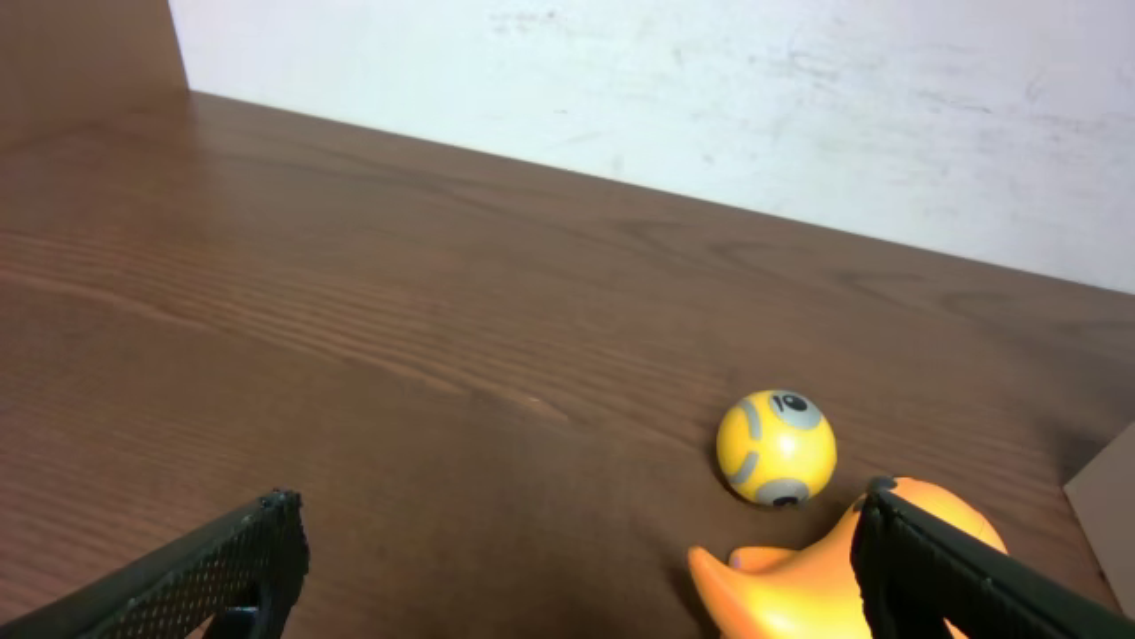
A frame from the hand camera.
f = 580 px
How wide does the hand have to open to take the ball @ [777, 449]? Roughly is fine. Don't use digits.
two inches
Compare the ball @ [777, 449] with the duck @ [834, 568]: which one is closer to the camera?
the duck
